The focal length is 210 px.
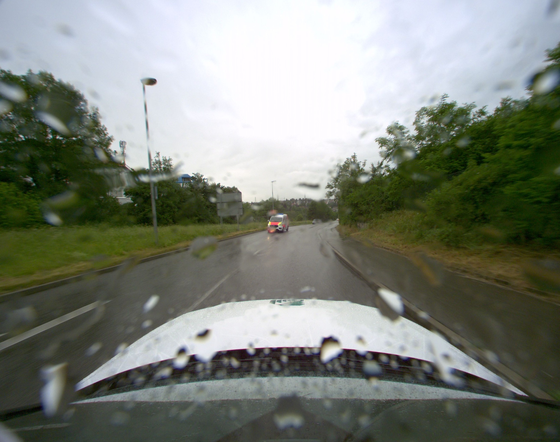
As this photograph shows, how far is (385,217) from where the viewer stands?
14.9 metres

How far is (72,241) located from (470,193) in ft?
47.9

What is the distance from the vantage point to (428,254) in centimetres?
679

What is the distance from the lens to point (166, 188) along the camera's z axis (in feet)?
97.2

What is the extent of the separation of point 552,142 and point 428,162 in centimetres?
869

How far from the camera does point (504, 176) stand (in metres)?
5.58

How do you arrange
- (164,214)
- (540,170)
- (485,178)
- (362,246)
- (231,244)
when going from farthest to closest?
1. (164,214)
2. (231,244)
3. (362,246)
4. (485,178)
5. (540,170)

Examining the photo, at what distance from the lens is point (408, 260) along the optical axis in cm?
695

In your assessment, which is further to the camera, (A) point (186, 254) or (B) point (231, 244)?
(B) point (231, 244)

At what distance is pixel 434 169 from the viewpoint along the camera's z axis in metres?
11.5

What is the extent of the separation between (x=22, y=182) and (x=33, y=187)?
0.89 meters

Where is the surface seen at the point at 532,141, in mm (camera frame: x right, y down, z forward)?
(5105, -1596, 4312)

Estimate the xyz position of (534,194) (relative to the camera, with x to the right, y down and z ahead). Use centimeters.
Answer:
(528, -52, 442)

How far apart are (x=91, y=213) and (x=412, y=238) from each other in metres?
29.2

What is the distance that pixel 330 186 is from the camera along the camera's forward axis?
37469mm

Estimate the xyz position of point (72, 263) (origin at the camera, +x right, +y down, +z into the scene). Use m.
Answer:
(-6.54, 1.35, 6.48)

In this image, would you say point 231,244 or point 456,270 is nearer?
point 456,270

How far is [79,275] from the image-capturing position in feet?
17.6

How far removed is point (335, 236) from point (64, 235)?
16.7m

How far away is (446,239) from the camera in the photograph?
675cm

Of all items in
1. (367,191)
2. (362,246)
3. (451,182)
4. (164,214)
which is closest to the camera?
(451,182)

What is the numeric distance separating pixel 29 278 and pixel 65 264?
55.0 inches

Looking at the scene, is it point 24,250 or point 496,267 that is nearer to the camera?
point 496,267
